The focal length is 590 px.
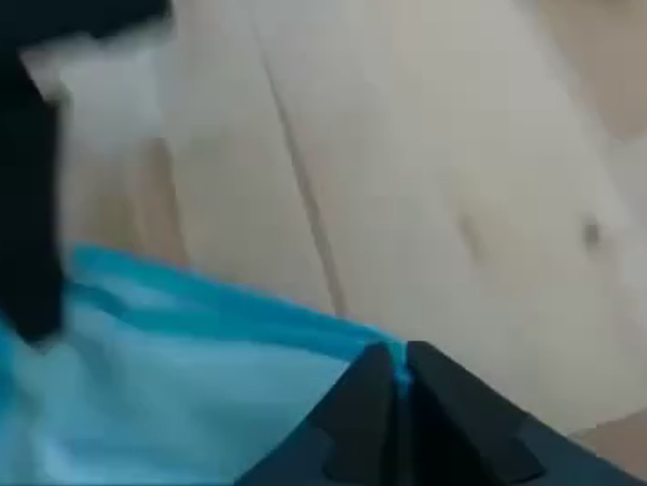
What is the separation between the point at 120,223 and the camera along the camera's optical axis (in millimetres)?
212

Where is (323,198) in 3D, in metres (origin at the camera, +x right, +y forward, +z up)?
(0.000, 0.193, 0.014)

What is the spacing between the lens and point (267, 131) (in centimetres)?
21.1

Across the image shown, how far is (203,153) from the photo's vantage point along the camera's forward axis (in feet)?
0.704

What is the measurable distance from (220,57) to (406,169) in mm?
92

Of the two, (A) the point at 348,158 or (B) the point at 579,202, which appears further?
(A) the point at 348,158

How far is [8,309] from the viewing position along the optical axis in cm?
16.3

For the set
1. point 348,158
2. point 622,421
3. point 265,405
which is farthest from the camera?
point 348,158

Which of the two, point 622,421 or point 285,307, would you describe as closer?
point 622,421

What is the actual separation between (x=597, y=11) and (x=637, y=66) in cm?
2.5

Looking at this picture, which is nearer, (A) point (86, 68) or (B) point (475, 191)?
(B) point (475, 191)

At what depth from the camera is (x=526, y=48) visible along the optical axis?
19.5 centimetres

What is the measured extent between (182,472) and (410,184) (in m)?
0.110

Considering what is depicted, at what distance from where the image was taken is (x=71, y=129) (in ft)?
0.779

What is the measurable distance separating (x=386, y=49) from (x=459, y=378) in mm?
152

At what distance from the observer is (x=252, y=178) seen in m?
0.204

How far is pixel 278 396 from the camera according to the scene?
0.167 m

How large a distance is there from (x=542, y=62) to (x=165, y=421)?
0.163 metres

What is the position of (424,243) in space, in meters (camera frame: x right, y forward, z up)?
(0.031, 0.177, 0.000)

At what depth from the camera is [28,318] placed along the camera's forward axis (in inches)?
6.70

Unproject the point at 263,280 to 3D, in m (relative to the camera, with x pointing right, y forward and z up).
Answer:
(-0.019, 0.187, -0.012)

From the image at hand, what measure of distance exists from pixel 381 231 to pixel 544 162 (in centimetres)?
5.4

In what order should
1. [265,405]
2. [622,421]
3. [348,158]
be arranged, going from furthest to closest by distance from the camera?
[348,158]
[265,405]
[622,421]
